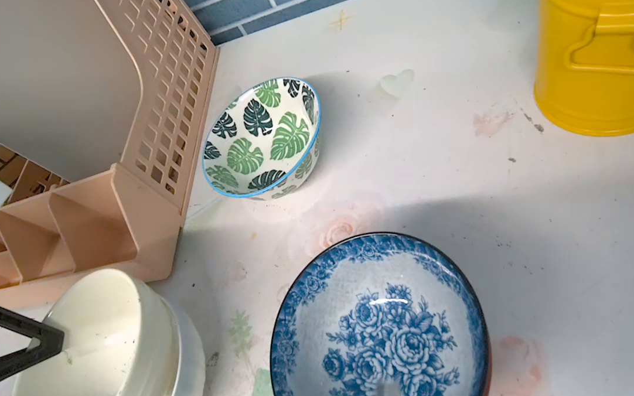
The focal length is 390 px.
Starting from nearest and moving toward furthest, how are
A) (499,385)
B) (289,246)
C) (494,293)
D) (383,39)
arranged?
(499,385)
(494,293)
(289,246)
(383,39)

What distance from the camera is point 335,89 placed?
42.7cm

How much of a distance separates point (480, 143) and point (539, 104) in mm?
52

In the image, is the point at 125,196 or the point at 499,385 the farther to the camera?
the point at 125,196

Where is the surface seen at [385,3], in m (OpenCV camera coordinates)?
(0.080, -0.212, 0.462)

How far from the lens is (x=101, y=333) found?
0.30 meters

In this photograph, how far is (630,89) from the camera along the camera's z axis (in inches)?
9.96

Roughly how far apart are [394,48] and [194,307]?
0.32 m

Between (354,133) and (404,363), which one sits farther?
(354,133)

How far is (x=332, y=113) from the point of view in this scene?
0.41m

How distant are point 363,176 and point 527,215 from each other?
132 millimetres

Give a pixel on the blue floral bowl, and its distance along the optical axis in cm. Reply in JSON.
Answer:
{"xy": [384, 345], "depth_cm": 25.3}

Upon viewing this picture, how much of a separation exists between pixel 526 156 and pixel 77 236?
41.4 centimetres

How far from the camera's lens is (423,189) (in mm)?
327

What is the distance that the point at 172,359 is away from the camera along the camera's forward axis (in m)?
0.26

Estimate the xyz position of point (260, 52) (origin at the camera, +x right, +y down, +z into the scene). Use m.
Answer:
(-0.075, -0.180, 0.519)

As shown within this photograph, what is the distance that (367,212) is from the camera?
0.34 metres

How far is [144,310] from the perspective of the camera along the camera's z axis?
26.1 centimetres
